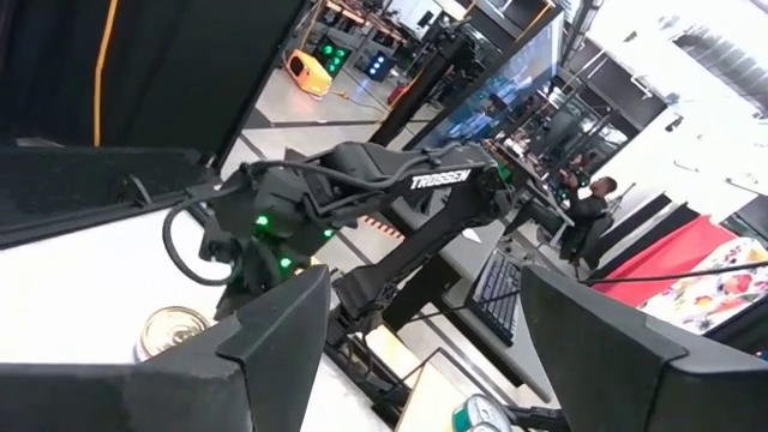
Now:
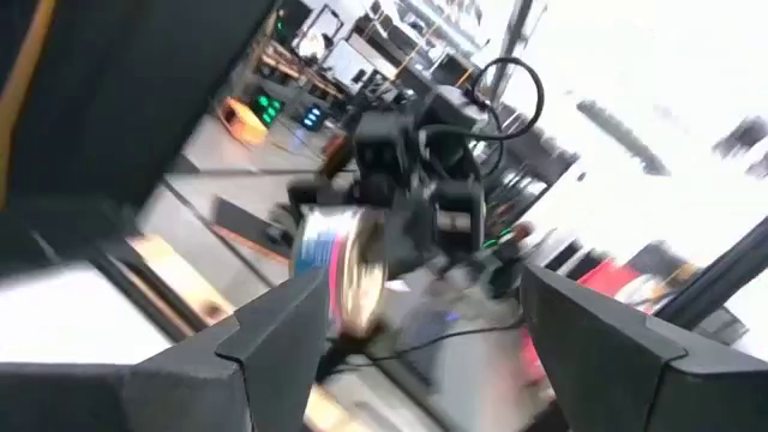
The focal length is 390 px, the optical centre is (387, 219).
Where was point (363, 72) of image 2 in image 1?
[429, 14]
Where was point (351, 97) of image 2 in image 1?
[415, 44]
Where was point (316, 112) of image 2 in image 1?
[381, 60]
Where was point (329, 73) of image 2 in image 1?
[394, 18]
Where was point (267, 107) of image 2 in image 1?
[332, 56]
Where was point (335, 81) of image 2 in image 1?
[400, 25]
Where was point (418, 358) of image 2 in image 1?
[492, 309]
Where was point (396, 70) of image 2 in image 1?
[466, 10]
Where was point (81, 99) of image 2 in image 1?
[162, 51]
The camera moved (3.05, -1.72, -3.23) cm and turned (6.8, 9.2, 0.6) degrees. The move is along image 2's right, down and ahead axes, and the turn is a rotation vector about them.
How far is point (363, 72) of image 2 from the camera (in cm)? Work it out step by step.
Match in image 1: (429, 14)
Lens distortion: small
With the camera's turn undone = (429, 14) rotated by (-6.8, -9.2, -0.6) degrees = (364, 70)
Shift in y = 70 − 72 = -2 px, too small to triangulate
Estimated depth ≈ 502.0 cm
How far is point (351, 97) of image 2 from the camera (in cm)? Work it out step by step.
Match in image 1: (415, 44)
Lens distortion: small
With the camera's turn undone = (415, 44) rotated by (-6.8, -9.2, -0.6) degrees = (351, 97)
Shift in x = 351 − 351 = 0 px, too small to triangulate
Estimated depth ≈ 514.3 cm
